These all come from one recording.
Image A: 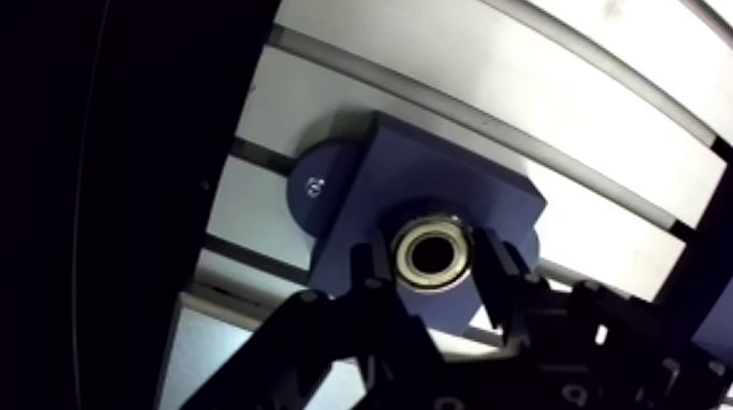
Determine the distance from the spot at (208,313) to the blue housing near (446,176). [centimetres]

Around 13.1 centimetres

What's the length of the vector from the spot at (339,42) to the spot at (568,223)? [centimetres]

Around 13.4 centimetres

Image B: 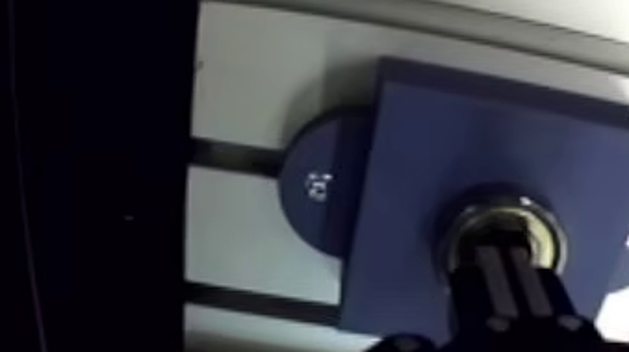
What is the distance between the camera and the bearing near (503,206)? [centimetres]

Around 17.4 centimetres

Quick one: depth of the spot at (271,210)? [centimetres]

Around 21.4 centimetres

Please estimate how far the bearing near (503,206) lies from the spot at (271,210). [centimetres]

Around 7.2 centimetres

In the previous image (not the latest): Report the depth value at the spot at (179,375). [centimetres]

Around 23.6 centimetres

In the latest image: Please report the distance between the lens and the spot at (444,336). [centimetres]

Around 19.7 centimetres

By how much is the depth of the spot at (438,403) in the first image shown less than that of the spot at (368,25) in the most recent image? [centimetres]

10.7 centimetres

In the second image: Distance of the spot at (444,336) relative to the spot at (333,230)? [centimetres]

Around 4.4 centimetres

